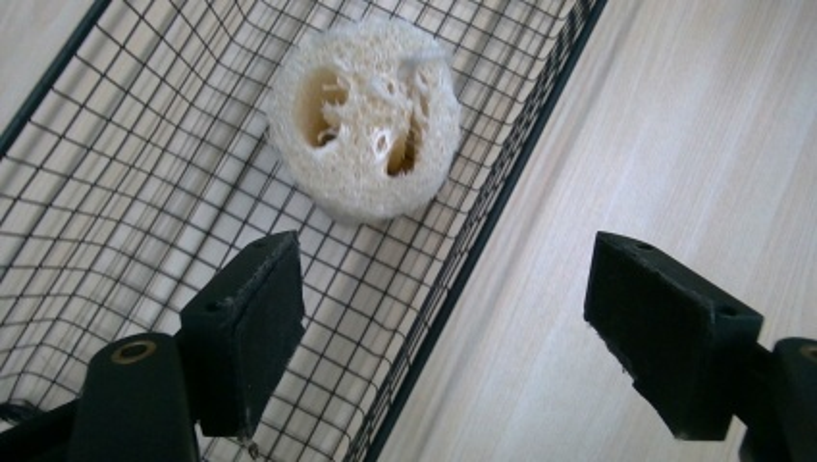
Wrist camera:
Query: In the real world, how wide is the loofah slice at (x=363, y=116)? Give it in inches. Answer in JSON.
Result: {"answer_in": 2.3}
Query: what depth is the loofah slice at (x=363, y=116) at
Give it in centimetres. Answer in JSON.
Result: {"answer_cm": 13.0}
